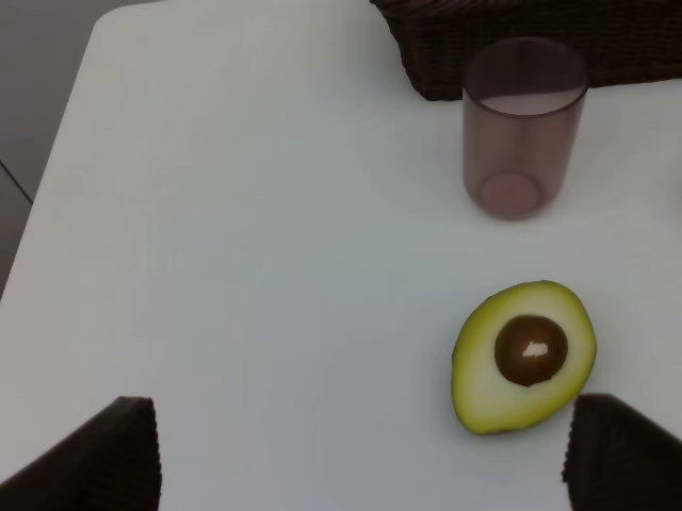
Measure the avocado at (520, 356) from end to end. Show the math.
Actual size: about 6.5 cm
Edges: (452, 367), (596, 345)
Size in pixels = sqrt((596 - 452)^2 + (367 - 345)^2) = 146 px
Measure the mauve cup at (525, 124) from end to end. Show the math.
Actual size: about 10.0 cm
Edges: (525, 37), (525, 216)
Size in pixels = 216 - 37 = 179 px
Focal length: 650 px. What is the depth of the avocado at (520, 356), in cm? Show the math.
Distance = focal length * actual size / size in pixels = 650 * 6.5 / 146 = 28.9 cm
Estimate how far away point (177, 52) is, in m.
0.51
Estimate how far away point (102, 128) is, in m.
0.47
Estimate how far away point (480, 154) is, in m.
0.35
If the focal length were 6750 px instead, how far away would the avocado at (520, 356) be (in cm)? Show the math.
Distance = focal length * actual size / size in pixels = 6750 * 6.5 / 146 = 300.5 cm
